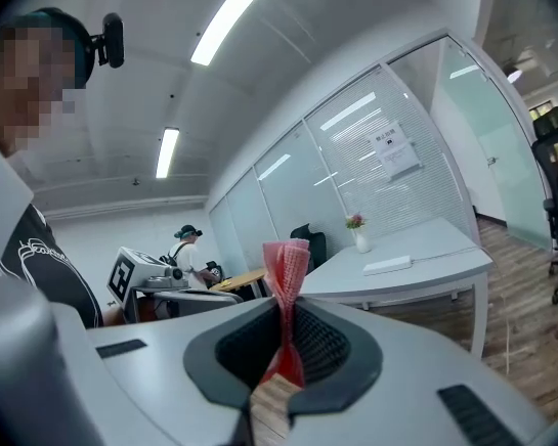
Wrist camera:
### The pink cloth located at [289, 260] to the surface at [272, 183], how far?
~2.29 m

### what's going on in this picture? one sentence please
a gripper with dark jaws holds something pink and mesh-like over a white table in a bright office, with a couple of people wearing headgear off to the left.

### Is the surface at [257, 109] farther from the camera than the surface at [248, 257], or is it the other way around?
the surface at [248, 257]

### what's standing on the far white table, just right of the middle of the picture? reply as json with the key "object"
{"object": "white vase with flowers"}

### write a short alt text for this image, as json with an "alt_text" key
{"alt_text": "wide-angle view from a gripper in an office with white tables, glass partitions with blinds and long ceiling lights"}

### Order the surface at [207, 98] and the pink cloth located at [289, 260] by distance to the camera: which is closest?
the pink cloth located at [289, 260]

